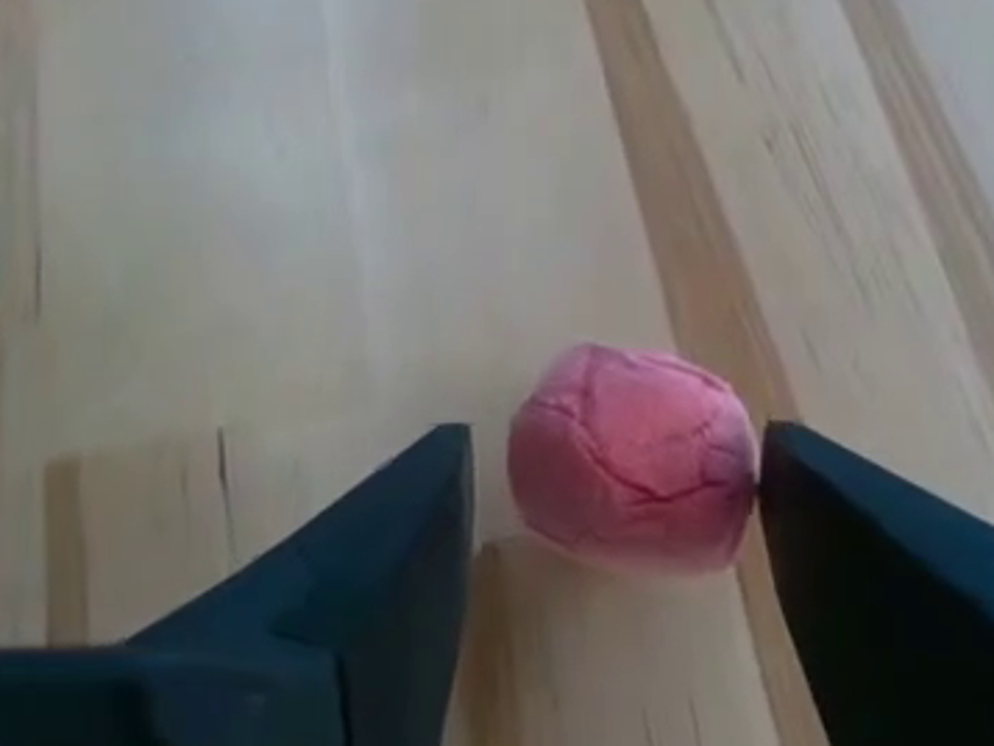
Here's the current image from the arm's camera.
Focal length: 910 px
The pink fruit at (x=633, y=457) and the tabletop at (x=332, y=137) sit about 7cm from each other.
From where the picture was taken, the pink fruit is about 10cm away.
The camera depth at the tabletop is 14cm.
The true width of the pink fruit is 3cm.
